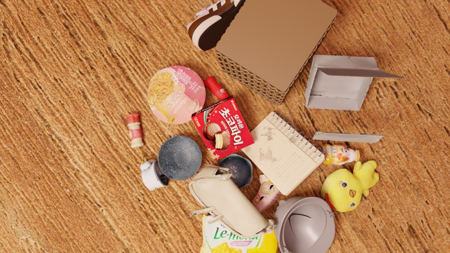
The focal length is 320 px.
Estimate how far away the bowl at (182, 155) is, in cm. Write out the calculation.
Edge pixels: (179, 135), (179, 180)
True size ≈ 14.0 cm
Size in the image = 180 - 135 = 45 px
Distance = focal length * true size / size in the image = 320 * 14.0 / 45 = 99.6 cm
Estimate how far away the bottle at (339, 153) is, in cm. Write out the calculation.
Edge pixels: (324, 154), (360, 155)
True size ≈ 10.6 cm
Size in the image = sqrt((360 - 324)^2 + (155 - 154)^2) = 36 px
Distance = focal length * true size / size in the image = 320 * 10.6 / 36 = 94.2 cm
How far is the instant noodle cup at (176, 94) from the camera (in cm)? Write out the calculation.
Edge pixels: (147, 94), (205, 94)
True size ≈ 18.2 cm
Size in the image = 205 - 147 = 58 px
Distance = focal length * true size / size in the image = 320 * 18.2 / 58 = 100.4 cm
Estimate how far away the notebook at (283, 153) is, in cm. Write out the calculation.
Edge pixels: (255, 127), (306, 177)
True size ≈ 21.0 cm
Size in the image = sqrt((306 - 255)^2 + (177 - 127)^2) = 71 px
Distance = focal length * true size / size in the image = 320 * 21.0 / 71 = 94.6 cm
